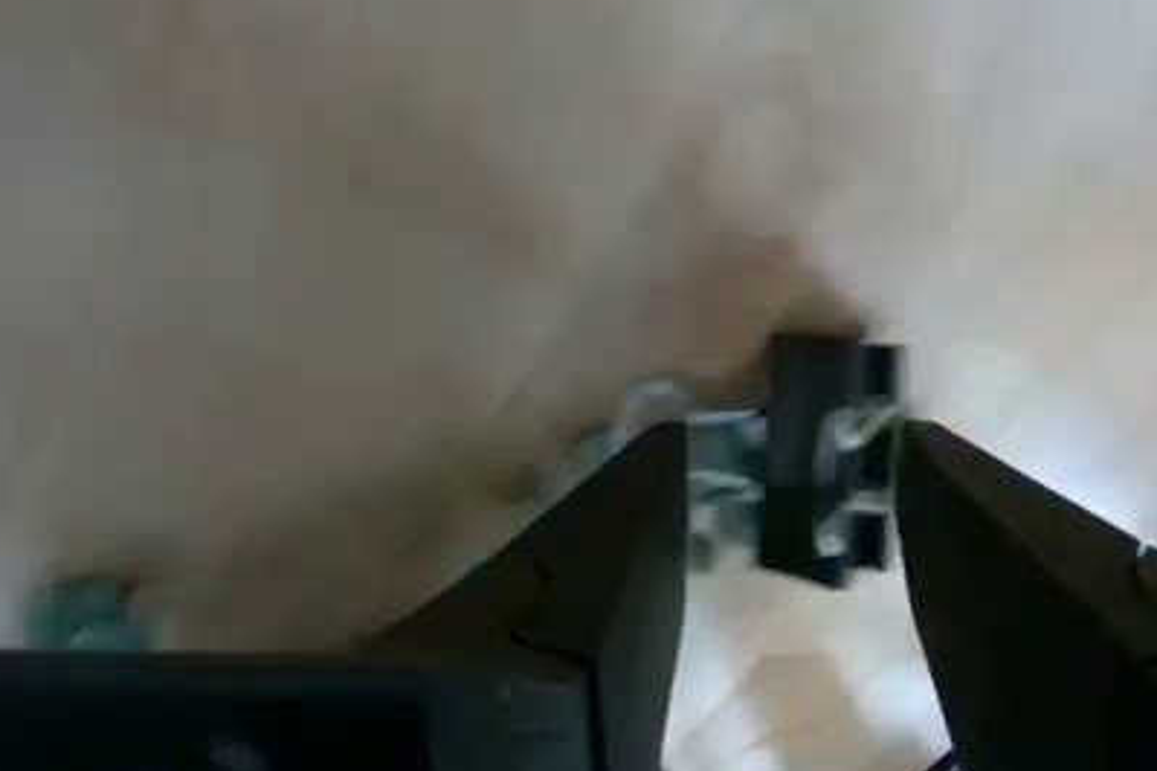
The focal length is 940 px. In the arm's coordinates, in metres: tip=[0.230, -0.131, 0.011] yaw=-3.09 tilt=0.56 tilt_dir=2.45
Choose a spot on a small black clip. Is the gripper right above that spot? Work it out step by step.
Small black clip: at (827, 456)
Spot straight below the gripper: (687, 343)
Gap right in the image ≈ 0.012 m
Gap up in the image ≈ -0.011 m
Image right, in the arm's axes = (cos(yaw), sin(yaw)) = (cos(-3.09), sin(-3.09)) = (-0.999, -0.052)
Image up, in the arm's axes = (-sin(yaw), cos(yaw)) = (0.052, -0.999)
Move = gap right * image right + gap up * image up = 0.012 * (-0.999, -0.052) + (-0.011) * (0.052, -0.999) = (-0.013, 0.010) m
Goal = tip + move = (0.230, -0.131) + (-0.013, 0.010) = (0.217, -0.121) m
Distance to move = sqrt((-0.013)^2 + 0.010^2) = 0.016 m
Lined up (within 0.02 m)? 0.016 < 0.02, so yes
